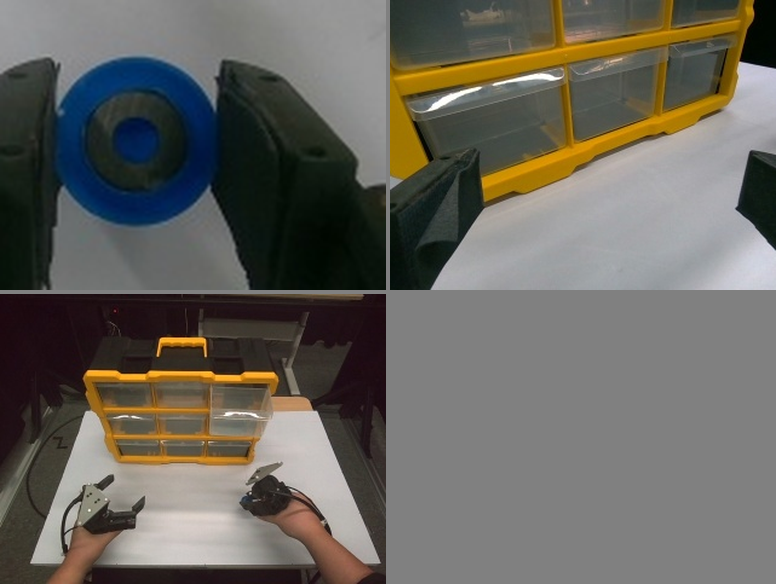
Question: Find the depth of the small blue wheel located at column 135, row 141.
(A) 19.3 centimeters
(B) 8.9 centimeters
Answer: B

Question: How far is the small blue wheel located at column 135, row 141 away from the point at column 370, row 99?
(A) 14.7 centimeters
(B) 25.7 centimeters
(C) 8.4 centimeters
Answer: C

Question: What depth does the camera see the point at column 247, row 124 at?
(A) 39.7 centimeters
(B) 9.1 centimeters
(C) 4.3 centimeters
(D) 19.0 centimeters
Answer: B

